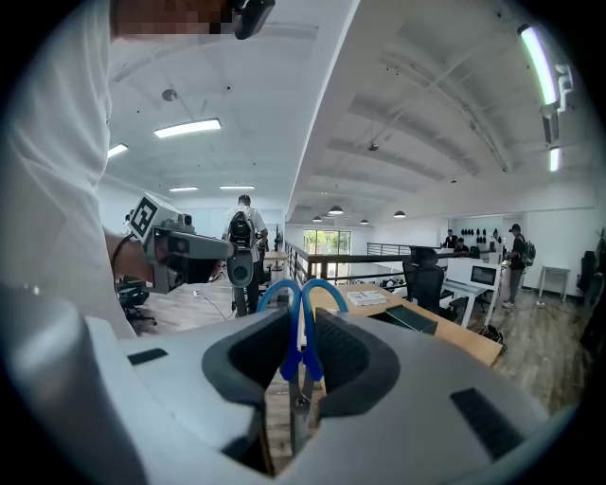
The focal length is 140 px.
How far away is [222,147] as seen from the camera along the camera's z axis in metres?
3.316

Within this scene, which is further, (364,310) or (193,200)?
(193,200)

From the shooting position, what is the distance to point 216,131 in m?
2.623

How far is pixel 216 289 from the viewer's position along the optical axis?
9.288 feet

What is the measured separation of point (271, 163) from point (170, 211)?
495.5 cm

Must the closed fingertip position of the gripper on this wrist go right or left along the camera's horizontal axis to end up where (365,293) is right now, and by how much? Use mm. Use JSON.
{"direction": "right", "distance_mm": 486}

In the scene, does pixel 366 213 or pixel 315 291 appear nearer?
pixel 315 291

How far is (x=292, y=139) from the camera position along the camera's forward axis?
10.537 feet

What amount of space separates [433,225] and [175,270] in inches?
282.78

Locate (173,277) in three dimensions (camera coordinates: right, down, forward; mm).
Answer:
(-223, 64, 196)

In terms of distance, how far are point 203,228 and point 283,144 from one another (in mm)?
4594

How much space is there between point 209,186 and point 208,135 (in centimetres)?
318.7

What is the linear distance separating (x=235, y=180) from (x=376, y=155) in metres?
5.286

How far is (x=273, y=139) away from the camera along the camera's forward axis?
10.498 feet

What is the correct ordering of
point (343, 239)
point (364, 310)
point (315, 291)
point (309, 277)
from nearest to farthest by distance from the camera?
point (364, 310) < point (315, 291) < point (309, 277) < point (343, 239)

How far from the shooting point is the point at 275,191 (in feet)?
19.146

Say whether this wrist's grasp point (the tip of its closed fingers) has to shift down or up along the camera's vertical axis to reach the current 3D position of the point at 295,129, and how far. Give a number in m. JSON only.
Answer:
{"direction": "up", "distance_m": 2.609}

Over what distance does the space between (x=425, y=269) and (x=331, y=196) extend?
5.954 meters

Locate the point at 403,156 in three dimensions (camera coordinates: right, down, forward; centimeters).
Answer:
(302.0, -248.2, 337.1)

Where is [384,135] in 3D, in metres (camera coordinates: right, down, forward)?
(1.765, -2.227, 2.403)

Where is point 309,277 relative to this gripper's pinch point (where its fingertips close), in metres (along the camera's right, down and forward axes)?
(0.077, 0.315, 1.296)

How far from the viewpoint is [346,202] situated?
21.909 feet

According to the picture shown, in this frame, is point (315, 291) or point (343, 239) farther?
point (343, 239)

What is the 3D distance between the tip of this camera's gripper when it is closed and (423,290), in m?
1.524

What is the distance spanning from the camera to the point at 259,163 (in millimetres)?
4387

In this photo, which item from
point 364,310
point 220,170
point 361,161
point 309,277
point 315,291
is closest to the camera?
point 364,310

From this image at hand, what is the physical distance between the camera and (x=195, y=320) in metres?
1.623
